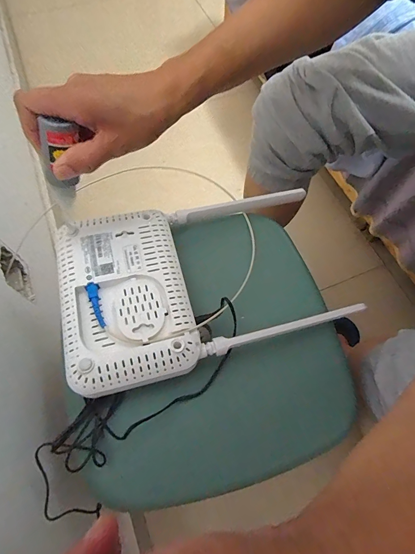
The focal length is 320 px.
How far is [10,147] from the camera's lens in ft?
4.879

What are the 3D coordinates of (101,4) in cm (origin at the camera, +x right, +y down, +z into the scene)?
(-49.3, -126.4, 147.5)

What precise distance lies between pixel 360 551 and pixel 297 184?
0.456m

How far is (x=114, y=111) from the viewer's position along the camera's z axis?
0.253 metres

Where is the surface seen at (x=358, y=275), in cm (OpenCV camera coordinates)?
(40.6, -0.4, 85.4)

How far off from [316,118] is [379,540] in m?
0.410

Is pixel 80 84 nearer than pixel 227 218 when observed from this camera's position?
Yes

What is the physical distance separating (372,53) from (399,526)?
0.447 metres

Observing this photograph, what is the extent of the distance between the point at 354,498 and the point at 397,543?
0.018m

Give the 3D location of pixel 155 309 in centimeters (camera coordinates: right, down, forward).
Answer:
(-4.8, 3.0, 29.8)

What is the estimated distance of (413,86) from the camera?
369 millimetres

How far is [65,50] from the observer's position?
4.540 feet

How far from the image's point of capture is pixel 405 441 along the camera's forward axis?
15.3 centimetres

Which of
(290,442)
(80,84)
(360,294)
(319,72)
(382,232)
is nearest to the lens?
(80,84)

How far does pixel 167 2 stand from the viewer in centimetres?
147.9

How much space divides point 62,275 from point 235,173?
2.552ft

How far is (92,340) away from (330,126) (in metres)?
0.371

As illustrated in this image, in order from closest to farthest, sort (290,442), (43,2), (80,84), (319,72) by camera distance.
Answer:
(80,84) < (290,442) < (319,72) < (43,2)

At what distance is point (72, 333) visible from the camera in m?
0.283

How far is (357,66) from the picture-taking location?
1.206ft

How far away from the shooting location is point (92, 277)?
0.306 metres

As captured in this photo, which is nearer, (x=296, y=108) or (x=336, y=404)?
(x=336, y=404)
